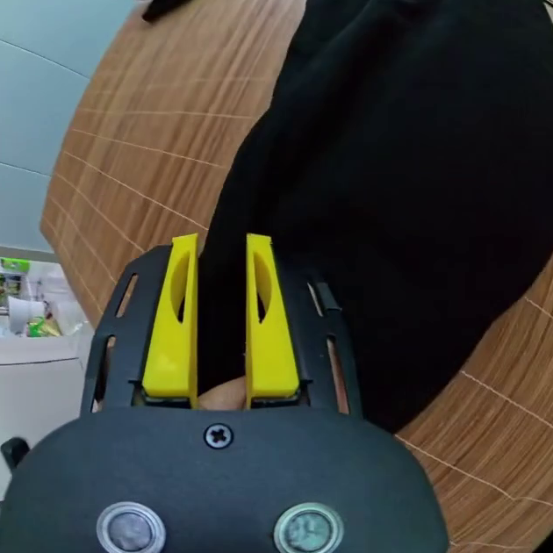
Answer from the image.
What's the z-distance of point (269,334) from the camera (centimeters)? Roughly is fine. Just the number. 8
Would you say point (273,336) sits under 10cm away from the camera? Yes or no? yes
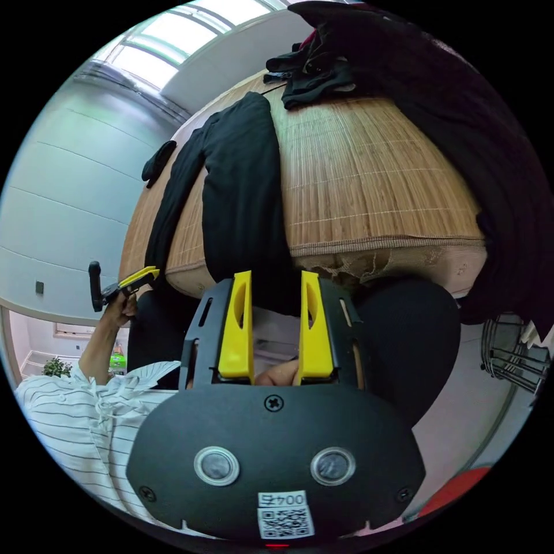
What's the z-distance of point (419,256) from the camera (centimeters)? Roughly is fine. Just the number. 16
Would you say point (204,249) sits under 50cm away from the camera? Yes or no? yes
